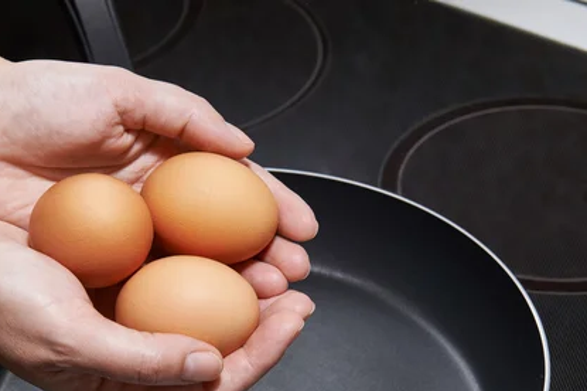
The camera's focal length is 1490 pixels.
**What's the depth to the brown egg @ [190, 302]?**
60.6 centimetres

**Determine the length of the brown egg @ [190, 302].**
5.7 centimetres

